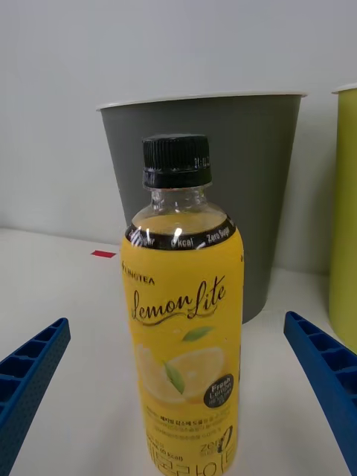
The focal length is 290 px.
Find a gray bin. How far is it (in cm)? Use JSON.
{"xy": [224, 194], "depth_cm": 25.0}
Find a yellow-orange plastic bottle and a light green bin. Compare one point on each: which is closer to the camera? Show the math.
Yellow-orange plastic bottle: at (187, 327), depth ≈ 13.1 cm
Light green bin: at (344, 216), depth ≈ 25.1 cm
Depths: 13.1 < 25.1
Closer: yellow-orange plastic bottle
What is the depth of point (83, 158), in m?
0.504
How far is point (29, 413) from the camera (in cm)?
10.4
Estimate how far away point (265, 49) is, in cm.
33.1
